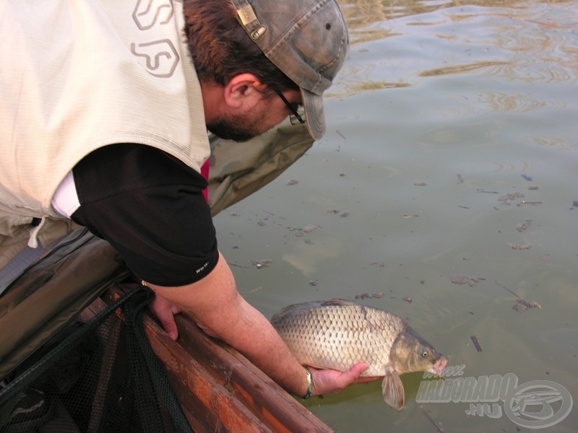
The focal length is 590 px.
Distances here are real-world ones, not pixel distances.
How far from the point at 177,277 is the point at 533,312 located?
203 cm

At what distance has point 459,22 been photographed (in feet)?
23.6

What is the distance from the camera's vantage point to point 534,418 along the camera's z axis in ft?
7.79

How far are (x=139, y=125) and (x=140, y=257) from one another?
34cm

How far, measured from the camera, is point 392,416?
248 centimetres

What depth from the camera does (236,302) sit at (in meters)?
1.86

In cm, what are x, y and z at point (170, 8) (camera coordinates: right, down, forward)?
(-35, -61, 173)

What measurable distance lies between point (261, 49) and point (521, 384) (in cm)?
180

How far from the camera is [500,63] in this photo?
18.9ft

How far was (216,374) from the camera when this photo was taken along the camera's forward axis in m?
1.82

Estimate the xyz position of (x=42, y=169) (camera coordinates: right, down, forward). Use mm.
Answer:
(-597, -113, 1440)

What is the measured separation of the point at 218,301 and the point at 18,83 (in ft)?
2.62

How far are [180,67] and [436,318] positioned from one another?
1865mm

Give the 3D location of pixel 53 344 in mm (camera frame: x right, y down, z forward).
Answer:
(-835, 454, 2100)

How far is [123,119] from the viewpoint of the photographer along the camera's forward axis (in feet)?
4.63

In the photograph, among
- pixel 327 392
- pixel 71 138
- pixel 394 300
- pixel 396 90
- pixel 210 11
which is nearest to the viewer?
pixel 71 138

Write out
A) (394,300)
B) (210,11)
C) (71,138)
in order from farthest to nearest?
(394,300)
(210,11)
(71,138)

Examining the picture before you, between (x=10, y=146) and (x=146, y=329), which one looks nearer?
(x=10, y=146)

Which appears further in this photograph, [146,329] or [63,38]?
[146,329]

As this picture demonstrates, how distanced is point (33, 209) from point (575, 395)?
7.14 feet

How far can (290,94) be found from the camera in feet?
6.33

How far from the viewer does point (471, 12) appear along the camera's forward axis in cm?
758

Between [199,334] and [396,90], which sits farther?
[396,90]
